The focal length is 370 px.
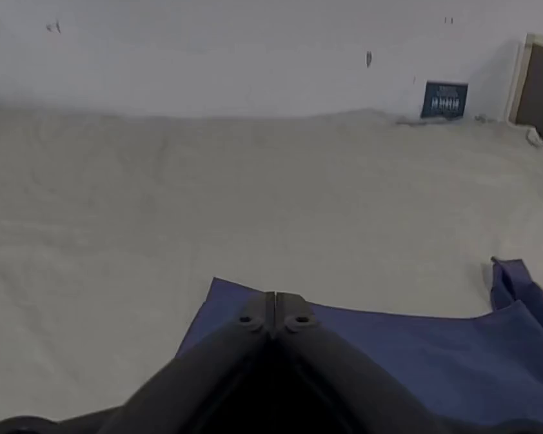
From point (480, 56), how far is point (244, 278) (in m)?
1.131

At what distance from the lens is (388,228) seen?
0.592m

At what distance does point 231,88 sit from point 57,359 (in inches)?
34.89

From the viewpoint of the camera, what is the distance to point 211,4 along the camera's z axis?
0.890 metres

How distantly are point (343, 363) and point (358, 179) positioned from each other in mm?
674

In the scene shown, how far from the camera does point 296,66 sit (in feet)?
3.346

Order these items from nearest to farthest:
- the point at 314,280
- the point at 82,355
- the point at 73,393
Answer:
1. the point at 73,393
2. the point at 82,355
3. the point at 314,280

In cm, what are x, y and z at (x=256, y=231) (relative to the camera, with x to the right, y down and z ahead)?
(-2.2, 2.3, 57.0)

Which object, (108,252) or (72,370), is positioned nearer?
(72,370)

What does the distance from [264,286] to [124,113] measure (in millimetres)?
826

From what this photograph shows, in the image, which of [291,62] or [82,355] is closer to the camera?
[82,355]

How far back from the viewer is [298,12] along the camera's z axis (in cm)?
92.7

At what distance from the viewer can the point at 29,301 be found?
403mm

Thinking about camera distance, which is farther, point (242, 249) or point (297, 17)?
point (297, 17)

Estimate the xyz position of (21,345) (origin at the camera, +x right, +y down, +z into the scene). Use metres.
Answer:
(-0.284, 0.164, 0.352)

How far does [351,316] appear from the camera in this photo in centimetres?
44.1

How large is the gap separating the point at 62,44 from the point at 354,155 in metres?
0.908

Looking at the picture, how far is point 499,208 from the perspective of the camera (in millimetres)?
638

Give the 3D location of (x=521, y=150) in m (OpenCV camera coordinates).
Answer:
(0.697, -0.152, 0.856)

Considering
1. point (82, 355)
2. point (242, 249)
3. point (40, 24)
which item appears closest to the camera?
point (82, 355)

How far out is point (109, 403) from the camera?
325 mm

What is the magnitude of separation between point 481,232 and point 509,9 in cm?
94.4

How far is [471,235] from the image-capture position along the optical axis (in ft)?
1.879
